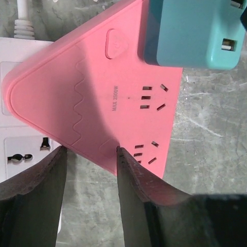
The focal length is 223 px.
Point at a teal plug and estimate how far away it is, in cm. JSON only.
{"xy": [192, 33], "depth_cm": 10.1}
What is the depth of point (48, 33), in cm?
17.0
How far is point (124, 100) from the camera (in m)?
0.142
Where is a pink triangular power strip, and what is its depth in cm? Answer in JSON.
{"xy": [99, 98], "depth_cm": 13.4}
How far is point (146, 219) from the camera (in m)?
0.058
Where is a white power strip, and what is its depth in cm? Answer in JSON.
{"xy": [17, 129], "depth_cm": 15.1}
